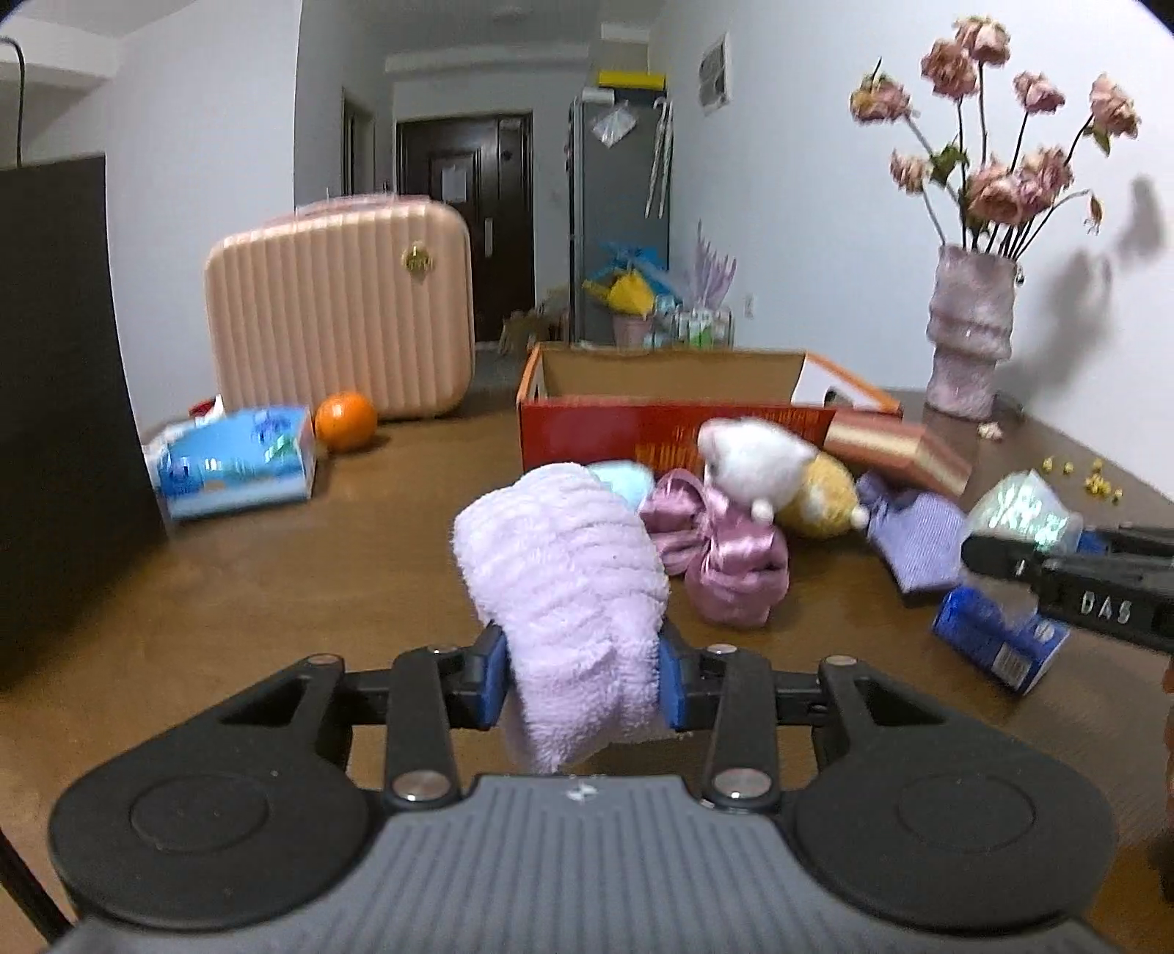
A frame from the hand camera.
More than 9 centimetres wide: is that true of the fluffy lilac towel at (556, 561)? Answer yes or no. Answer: No
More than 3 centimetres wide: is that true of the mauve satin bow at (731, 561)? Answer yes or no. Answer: Yes
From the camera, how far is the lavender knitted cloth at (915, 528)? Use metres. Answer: 0.306 metres
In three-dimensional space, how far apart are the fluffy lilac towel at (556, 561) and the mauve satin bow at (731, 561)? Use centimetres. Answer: 14.5 centimetres
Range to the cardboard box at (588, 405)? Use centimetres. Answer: 40.9 centimetres
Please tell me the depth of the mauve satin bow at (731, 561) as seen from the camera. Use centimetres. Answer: 26.0 centimetres
